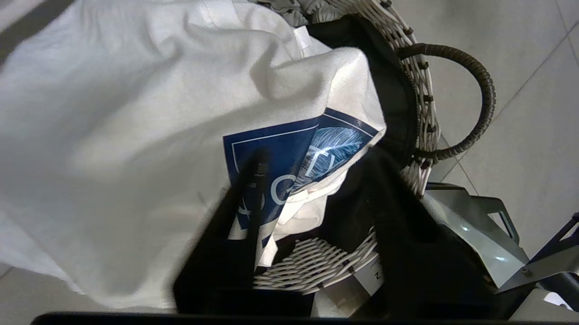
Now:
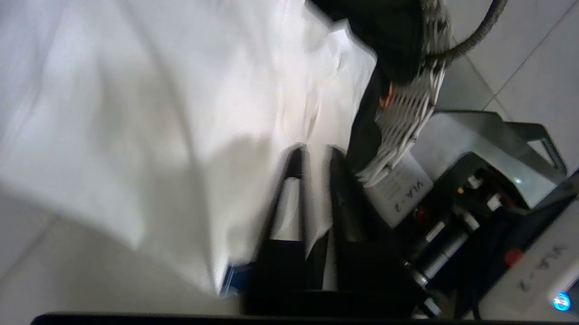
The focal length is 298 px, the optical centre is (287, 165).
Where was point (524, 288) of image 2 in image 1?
out of view
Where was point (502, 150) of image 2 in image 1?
[468, 222]
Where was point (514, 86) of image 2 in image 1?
[473, 155]
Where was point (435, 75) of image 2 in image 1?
[423, 169]
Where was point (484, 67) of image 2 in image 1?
[450, 136]
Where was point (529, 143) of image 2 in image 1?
[489, 215]
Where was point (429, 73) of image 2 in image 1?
[418, 166]
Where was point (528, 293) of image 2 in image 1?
out of view
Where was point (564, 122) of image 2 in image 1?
[512, 187]
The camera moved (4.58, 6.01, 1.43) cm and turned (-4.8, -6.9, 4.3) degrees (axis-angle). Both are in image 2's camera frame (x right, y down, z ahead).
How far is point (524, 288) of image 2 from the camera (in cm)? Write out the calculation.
Same point in image 1: out of view, so can't triangulate
Estimated depth ≈ 28.4 cm
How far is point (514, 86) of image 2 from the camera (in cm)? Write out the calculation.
Same point in image 1: (473, 155)
Lens distortion: small
Corrected for the turn = (473, 155) rotated by (4.8, 6.9, -4.3) degrees = (527, 111)
Parallax in y = 111 - 86 = 25 px
Pixels from centre = 111 - 165 = -54 px
Depth = (focal length * move down - pixels from centre * move ahead) / parallax = (298 * 6.01 - (-54) * 1.43) / 25 = (1790.98 - (-77.22)) / 25 = 1868.2 / 25 = 74.7 cm
